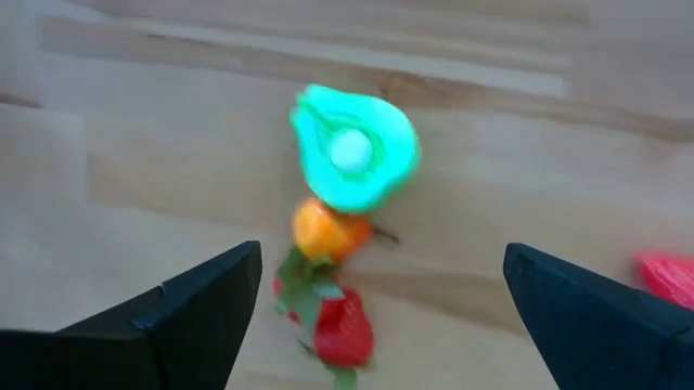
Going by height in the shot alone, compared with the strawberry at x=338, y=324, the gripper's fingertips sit higher.
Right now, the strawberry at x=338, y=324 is 3in from the gripper tips.
